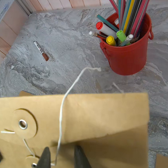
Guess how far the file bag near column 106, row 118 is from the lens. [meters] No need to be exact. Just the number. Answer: 0.08
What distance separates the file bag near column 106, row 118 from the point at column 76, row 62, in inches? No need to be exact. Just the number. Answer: 15
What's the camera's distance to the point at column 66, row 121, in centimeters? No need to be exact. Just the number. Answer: 9
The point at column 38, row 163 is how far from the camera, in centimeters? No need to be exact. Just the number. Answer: 7
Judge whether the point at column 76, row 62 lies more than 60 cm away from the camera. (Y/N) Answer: N
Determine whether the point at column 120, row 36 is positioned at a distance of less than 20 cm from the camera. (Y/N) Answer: N
